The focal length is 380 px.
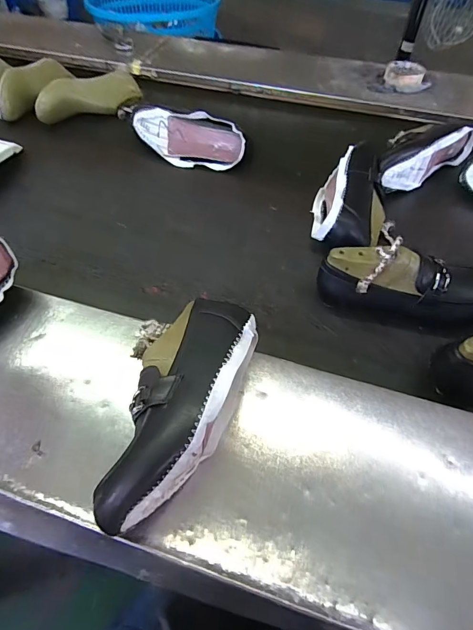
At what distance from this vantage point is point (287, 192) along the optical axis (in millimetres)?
689

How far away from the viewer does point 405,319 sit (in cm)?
52.8

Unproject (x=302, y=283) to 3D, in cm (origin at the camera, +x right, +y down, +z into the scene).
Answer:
(9.6, -4.6, 56.2)

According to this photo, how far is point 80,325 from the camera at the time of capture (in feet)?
1.572

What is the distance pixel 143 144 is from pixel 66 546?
69.0cm

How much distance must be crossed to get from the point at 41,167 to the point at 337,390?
26.32 inches

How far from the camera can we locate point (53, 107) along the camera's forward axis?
2.526ft

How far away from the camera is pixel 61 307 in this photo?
0.491 metres

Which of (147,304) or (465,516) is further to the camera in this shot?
(147,304)

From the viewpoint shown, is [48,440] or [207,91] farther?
[207,91]

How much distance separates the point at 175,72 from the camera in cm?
90.2

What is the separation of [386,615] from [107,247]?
1.842ft

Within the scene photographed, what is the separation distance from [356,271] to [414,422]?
19.4 cm

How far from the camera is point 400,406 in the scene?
0.415m

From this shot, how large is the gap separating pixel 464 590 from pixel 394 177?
0.580m

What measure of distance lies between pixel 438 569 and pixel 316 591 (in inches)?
4.35

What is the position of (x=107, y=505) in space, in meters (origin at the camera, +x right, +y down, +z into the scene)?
(-0.101, 0.150, 0.301)

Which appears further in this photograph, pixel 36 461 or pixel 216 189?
pixel 216 189

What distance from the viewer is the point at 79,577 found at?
83.4cm

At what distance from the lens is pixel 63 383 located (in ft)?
1.415

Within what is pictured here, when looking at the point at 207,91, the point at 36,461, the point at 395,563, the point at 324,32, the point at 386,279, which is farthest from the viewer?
the point at 324,32

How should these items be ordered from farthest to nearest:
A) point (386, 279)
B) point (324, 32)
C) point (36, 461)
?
point (324, 32) → point (386, 279) → point (36, 461)

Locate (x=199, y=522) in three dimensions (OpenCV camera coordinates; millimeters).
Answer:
(-35, 193, 354)
